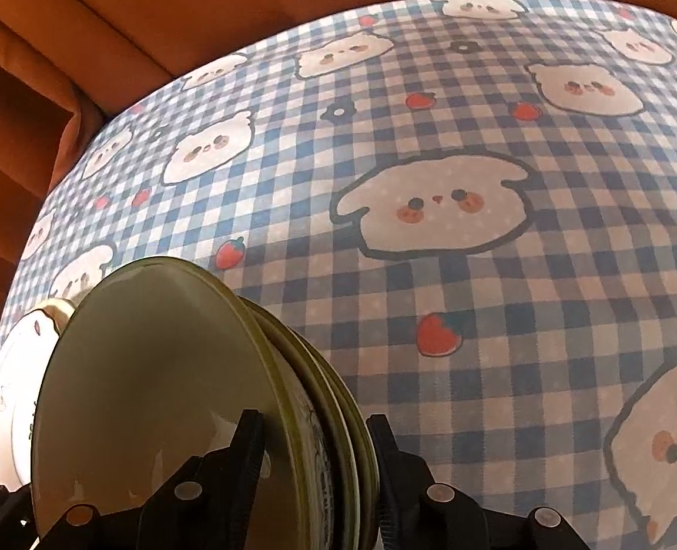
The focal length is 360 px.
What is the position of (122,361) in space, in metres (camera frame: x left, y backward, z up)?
(0.077, -0.110, -0.029)

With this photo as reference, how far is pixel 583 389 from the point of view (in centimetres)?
13.3

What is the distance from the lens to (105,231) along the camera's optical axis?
0.309 meters

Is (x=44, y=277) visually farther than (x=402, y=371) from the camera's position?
Yes

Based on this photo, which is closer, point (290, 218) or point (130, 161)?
point (290, 218)

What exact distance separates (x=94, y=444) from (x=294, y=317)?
0.121 metres

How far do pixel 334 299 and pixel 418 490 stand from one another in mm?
127

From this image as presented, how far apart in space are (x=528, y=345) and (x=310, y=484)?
12.8cm

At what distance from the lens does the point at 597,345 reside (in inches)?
5.49

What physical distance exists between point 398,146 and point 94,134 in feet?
1.691

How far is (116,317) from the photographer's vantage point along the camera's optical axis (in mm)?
105

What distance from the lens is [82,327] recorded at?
10.3 centimetres

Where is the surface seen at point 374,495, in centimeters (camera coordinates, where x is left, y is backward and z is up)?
(-1.0, -8.1, -5.6)

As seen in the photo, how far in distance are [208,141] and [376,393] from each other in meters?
0.274

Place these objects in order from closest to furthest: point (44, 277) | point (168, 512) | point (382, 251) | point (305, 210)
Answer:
point (168, 512) → point (382, 251) → point (305, 210) → point (44, 277)

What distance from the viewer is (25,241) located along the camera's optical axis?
1.908ft

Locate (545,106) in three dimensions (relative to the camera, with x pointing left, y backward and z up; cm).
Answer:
(-15.3, -21.6, 13.1)

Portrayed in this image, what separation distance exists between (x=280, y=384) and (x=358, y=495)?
3.4 cm

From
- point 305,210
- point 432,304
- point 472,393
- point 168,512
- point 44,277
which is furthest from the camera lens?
point 44,277

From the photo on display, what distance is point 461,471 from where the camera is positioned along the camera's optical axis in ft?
0.441

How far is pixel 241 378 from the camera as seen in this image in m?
0.107

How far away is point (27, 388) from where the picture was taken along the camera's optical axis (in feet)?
0.696

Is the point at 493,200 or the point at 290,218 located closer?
the point at 493,200
